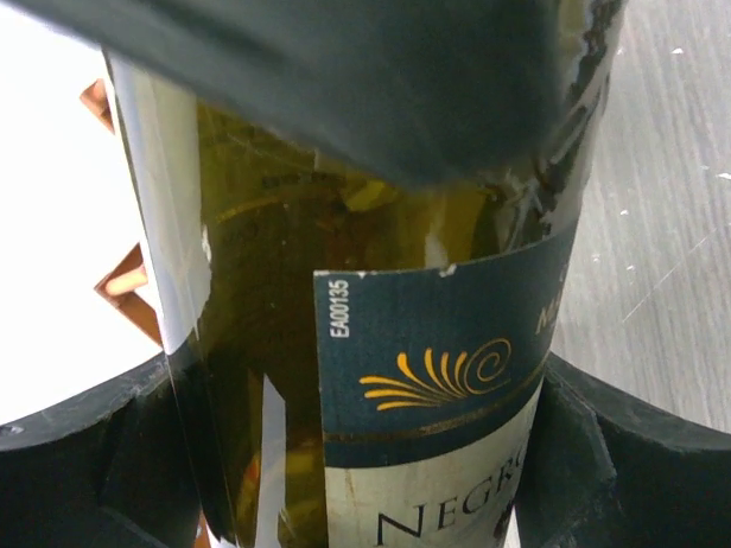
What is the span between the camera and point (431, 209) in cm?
6.0

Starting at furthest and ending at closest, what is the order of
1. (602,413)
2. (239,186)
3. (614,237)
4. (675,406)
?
1. (614,237)
2. (675,406)
3. (602,413)
4. (239,186)

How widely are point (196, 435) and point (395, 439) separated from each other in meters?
0.041

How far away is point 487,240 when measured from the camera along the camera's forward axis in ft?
0.209

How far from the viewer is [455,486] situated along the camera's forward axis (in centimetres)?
7.7

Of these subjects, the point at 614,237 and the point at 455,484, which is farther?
the point at 614,237

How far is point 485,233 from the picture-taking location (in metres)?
0.063

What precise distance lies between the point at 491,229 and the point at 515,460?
51mm

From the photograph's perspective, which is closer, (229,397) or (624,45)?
(229,397)

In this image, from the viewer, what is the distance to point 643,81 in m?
0.304

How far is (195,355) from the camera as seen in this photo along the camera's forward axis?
7.8 cm

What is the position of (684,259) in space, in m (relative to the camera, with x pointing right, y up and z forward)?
(0.183, 0.009, 0.292)

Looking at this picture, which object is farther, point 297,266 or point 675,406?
point 675,406

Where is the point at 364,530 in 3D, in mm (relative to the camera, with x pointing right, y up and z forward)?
(0, -39, 77)

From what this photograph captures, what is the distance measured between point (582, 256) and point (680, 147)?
0.281 feet

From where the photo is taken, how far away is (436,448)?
0.073 meters

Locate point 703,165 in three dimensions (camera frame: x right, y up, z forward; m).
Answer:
(0.187, 0.060, 0.282)

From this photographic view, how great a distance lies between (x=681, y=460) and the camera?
56 millimetres

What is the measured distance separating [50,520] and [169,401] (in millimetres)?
37

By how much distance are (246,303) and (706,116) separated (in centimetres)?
30.8

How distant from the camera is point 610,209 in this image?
322 millimetres

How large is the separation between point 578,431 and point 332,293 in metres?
0.050

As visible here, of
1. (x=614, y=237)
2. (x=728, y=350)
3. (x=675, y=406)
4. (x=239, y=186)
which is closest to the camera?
(x=239, y=186)
